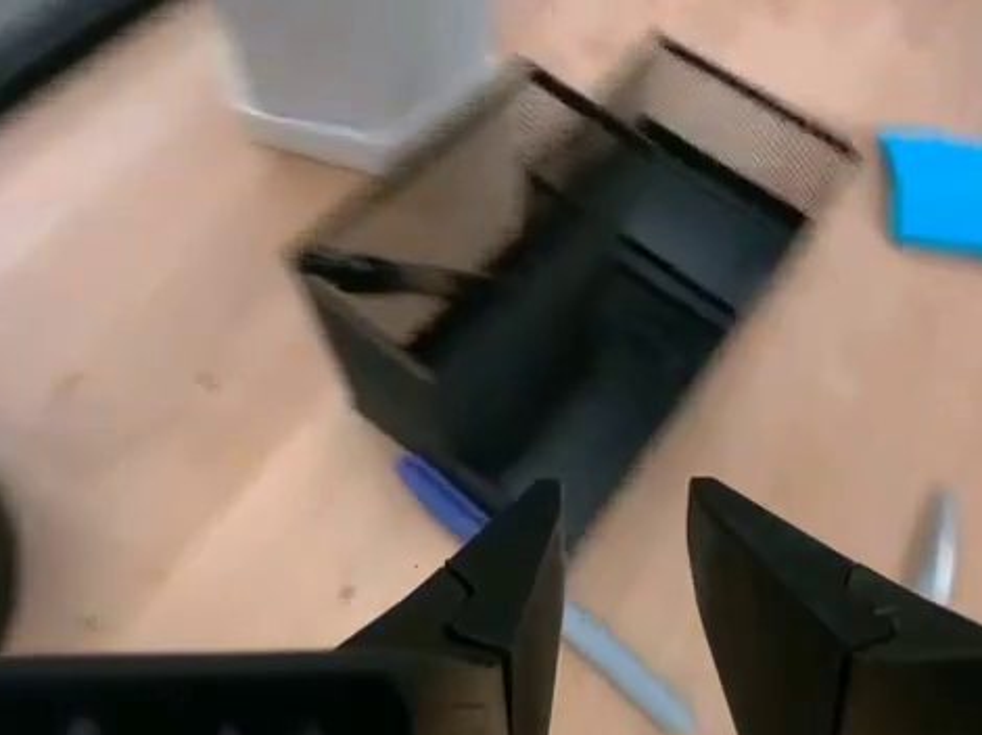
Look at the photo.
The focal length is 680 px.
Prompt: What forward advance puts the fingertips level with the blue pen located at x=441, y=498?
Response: About 12.1 cm.

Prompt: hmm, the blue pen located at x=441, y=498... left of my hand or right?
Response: Left.

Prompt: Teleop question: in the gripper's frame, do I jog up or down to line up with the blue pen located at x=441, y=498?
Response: Down.

